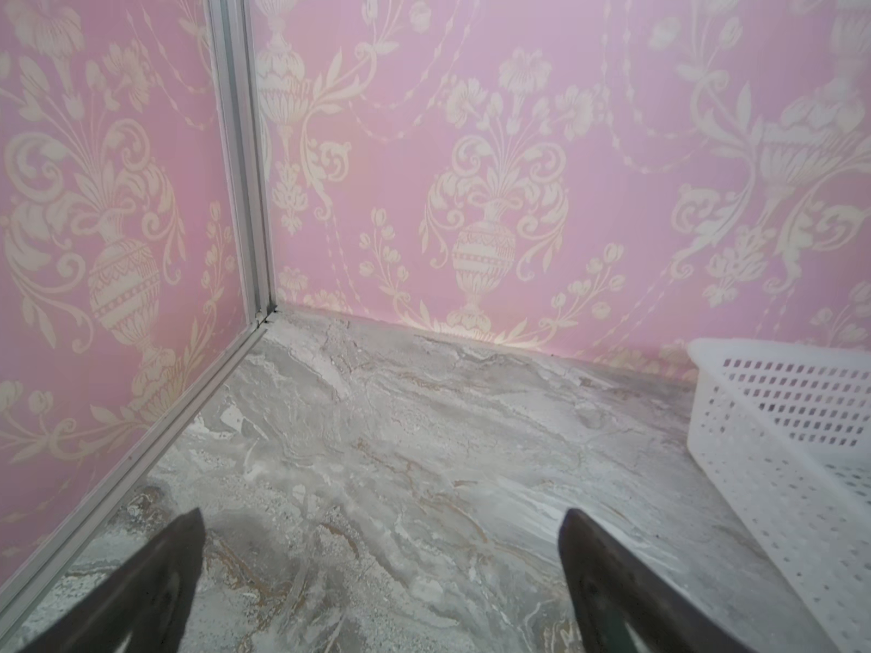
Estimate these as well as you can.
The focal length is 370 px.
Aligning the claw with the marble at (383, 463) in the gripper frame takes 0.2 in to the right and 7.1 in down.
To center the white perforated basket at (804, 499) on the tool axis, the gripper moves 11.3 in to the right and 4.9 in down.
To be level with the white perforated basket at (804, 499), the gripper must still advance 4.1 in.
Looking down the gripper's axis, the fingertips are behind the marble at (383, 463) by 7.5 in.
